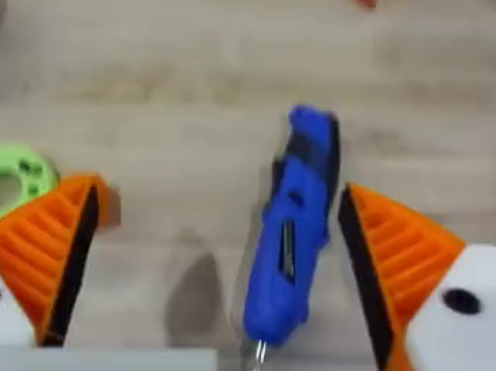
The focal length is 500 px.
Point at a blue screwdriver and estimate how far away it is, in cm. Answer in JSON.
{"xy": [293, 239], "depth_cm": 37.8}
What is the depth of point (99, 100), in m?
0.47
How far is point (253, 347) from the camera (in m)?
0.39
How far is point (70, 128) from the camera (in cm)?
46.5
